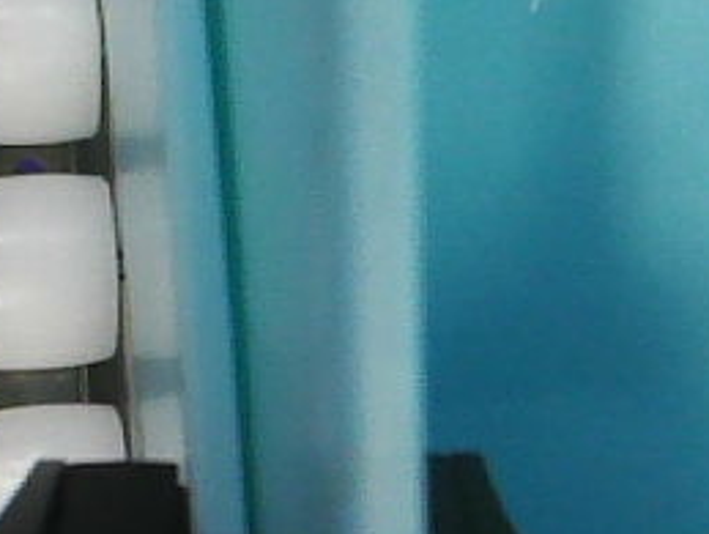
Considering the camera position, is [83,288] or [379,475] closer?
[379,475]

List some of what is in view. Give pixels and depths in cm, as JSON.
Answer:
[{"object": "light blue bin", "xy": [707, 105], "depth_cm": 22.0}]

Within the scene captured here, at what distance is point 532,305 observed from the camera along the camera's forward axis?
8.86 inches

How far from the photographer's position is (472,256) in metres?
0.225

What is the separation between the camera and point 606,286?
22.3 centimetres

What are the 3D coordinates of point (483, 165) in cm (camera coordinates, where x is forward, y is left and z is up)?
(22.2, -2.1, 1.7)

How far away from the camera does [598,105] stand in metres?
0.220

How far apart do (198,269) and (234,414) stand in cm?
1.0

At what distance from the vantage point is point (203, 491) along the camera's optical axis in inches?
3.54

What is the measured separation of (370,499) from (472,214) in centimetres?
14.8

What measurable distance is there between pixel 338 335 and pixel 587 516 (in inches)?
6.46

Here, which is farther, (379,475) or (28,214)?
(28,214)

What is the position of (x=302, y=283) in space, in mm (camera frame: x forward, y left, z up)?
(78, 3, -1)

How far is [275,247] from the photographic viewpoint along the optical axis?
0.267 feet

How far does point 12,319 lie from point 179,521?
4.51 inches

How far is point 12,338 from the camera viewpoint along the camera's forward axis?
0.683 feet

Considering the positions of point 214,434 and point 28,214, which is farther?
point 28,214

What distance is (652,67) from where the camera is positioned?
0.720ft
